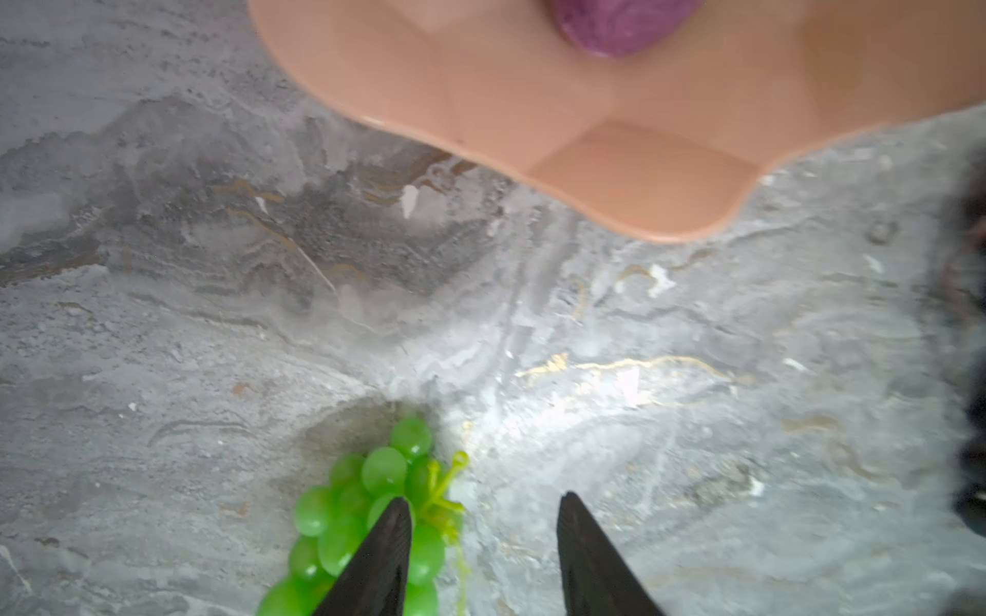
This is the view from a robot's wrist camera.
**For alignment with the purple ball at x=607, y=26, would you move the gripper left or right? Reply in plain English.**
Right, judging by the image.

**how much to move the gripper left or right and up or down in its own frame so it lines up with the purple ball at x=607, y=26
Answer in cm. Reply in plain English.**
The gripper should go 4.0 cm to the right and 11.5 cm up.

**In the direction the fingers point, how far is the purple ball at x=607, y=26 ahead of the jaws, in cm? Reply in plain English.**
Roughly 7.1 cm.

